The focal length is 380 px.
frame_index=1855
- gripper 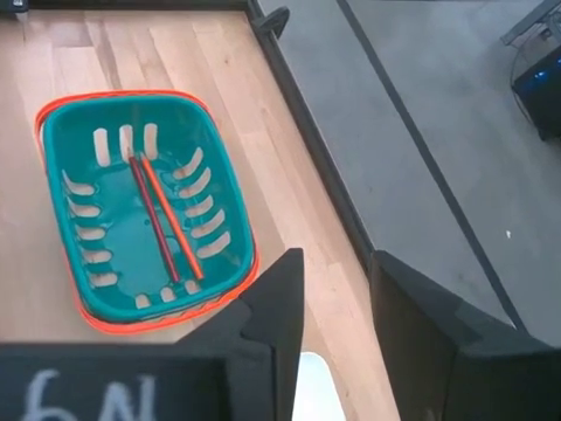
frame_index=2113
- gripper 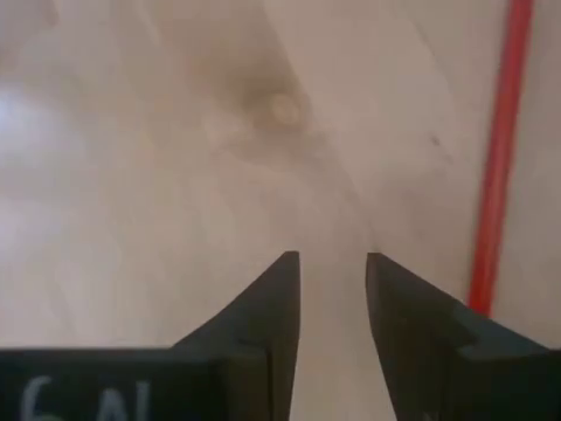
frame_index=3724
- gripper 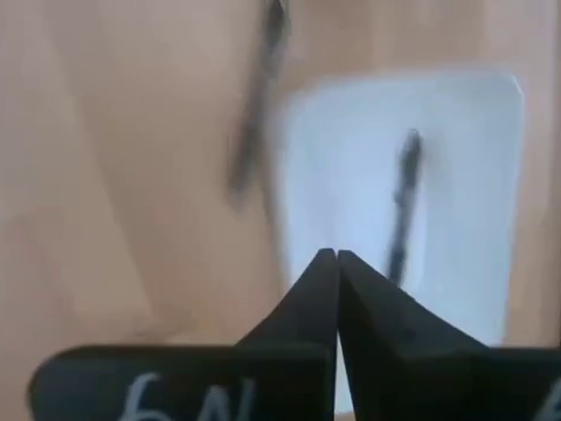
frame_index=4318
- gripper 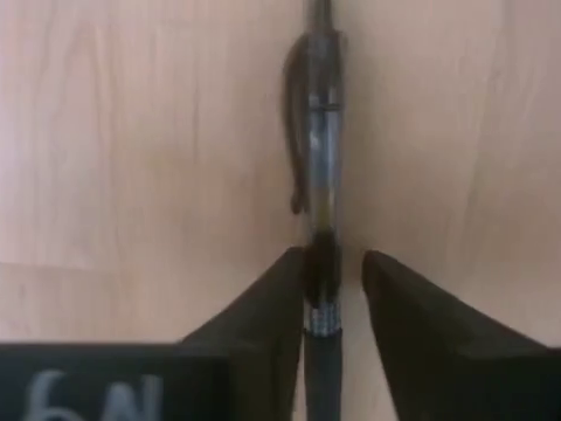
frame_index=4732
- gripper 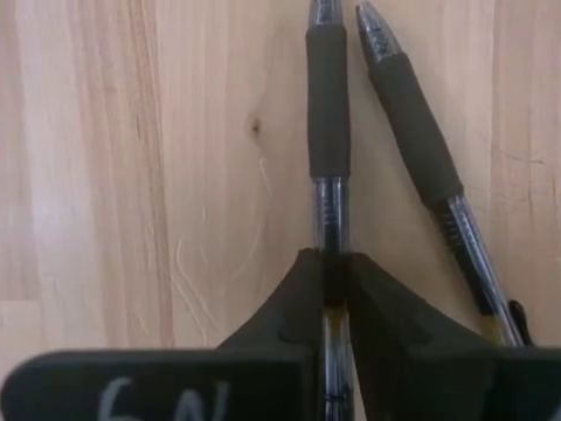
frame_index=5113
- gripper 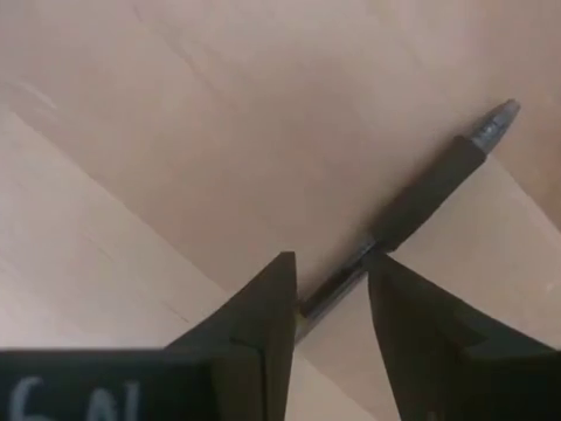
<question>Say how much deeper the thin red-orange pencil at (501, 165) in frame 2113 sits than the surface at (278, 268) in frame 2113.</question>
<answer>about 3.3 cm</answer>
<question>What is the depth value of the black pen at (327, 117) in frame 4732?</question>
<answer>about 8.1 cm</answer>
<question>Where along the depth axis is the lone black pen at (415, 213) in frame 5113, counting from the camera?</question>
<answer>about 11.5 cm</answer>
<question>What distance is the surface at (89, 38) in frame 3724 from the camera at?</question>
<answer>about 21.1 cm</answer>
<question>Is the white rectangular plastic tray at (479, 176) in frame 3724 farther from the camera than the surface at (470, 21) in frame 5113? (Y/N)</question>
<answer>Y</answer>
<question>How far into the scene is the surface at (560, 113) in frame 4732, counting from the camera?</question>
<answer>about 7.5 cm</answer>
